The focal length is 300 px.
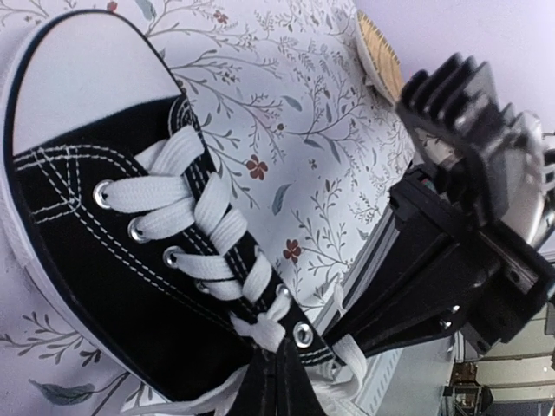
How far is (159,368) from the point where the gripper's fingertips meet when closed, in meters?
0.046

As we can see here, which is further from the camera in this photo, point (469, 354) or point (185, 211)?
point (469, 354)

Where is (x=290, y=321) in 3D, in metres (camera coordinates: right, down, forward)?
(0.005, 0.043, 0.102)

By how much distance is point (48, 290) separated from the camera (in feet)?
0.254

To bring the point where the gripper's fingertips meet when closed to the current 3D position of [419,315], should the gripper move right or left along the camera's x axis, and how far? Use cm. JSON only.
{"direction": "right", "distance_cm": 5.9}

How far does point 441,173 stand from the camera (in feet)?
0.293

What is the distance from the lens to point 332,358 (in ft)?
0.370

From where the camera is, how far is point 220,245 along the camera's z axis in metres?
0.099

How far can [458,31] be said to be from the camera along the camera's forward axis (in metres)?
0.446

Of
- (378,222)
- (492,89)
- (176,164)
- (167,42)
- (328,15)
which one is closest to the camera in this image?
(492,89)

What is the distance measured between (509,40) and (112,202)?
0.686m

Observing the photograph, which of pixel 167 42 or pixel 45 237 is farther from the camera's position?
pixel 167 42

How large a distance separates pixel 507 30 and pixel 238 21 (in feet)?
1.832

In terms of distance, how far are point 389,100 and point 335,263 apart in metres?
0.270

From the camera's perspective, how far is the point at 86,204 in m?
0.082

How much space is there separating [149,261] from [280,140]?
14.9 centimetres

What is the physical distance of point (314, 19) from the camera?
32.2cm

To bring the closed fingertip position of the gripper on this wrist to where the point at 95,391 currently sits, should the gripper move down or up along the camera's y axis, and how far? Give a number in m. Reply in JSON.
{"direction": "down", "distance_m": 0.028}

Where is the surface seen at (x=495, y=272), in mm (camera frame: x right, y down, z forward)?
(94, 29, 100)

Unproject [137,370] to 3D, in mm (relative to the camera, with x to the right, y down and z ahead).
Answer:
(-51, 62, 90)

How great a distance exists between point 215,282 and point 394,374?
32.9 cm

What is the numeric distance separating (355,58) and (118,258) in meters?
0.433

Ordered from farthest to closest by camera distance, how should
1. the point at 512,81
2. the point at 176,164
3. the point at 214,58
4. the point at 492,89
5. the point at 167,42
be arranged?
the point at 512,81 → the point at 214,58 → the point at 167,42 → the point at 176,164 → the point at 492,89

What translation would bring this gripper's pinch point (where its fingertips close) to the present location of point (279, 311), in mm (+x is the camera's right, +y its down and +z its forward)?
(1, -14, 7)

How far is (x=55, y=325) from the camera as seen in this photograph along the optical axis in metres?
0.089

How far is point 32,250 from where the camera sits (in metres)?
0.072

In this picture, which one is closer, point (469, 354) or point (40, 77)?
point (40, 77)
